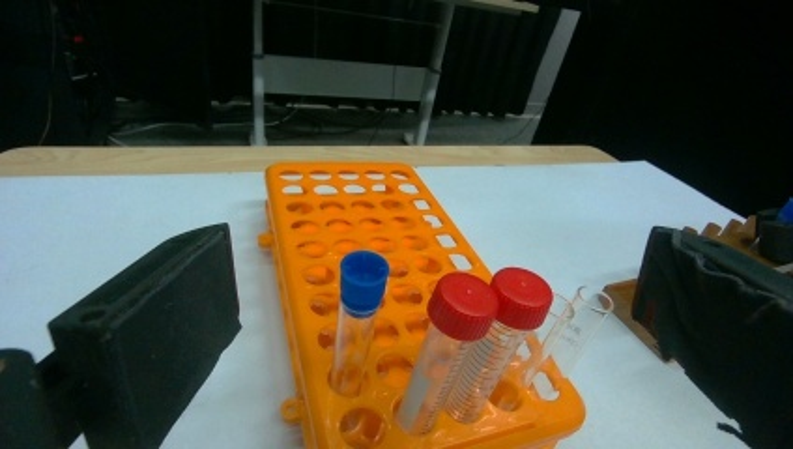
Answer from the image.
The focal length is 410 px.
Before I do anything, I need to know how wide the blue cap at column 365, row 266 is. 1.4 centimetres
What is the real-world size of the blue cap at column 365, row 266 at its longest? 2.2 centimetres
